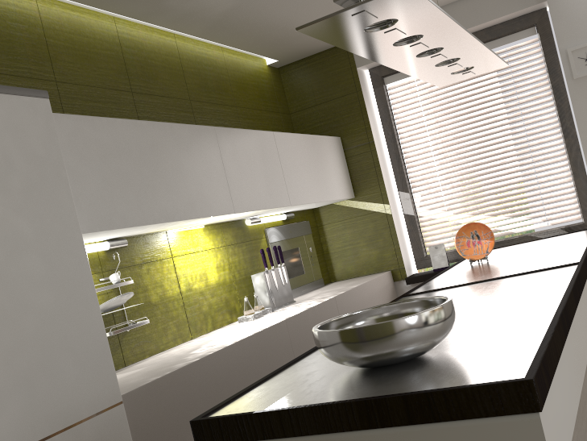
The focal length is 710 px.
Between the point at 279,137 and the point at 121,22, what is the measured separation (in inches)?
42.1

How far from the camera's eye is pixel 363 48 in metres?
2.35

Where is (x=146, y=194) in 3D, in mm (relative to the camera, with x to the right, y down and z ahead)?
(-587, -102, 2834)

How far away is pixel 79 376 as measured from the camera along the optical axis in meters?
2.10

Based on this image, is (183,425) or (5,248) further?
(183,425)

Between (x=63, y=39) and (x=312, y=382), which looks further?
(x=63, y=39)

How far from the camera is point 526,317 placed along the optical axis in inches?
66.5

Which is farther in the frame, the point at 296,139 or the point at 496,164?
the point at 496,164

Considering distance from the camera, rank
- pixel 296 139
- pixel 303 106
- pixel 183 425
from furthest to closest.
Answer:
1. pixel 303 106
2. pixel 296 139
3. pixel 183 425

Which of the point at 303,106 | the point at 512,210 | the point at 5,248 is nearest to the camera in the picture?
the point at 5,248

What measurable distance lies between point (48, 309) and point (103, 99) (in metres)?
1.48

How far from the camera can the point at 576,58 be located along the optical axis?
167 inches

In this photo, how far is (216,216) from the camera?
330cm

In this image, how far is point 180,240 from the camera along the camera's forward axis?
11.7 ft

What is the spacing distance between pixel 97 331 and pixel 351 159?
120 inches

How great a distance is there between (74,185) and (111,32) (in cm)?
126

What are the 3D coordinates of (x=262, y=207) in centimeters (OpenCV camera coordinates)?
(-16, -7, 371)

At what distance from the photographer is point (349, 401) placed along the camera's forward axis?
125 centimetres

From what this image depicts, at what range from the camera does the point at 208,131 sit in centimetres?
339

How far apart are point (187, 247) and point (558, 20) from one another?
8.37 feet

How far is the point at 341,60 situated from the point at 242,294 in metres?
1.91

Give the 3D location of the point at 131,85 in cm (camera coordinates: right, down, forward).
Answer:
(-79, -66, 350)

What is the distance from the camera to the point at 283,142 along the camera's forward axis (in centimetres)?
412
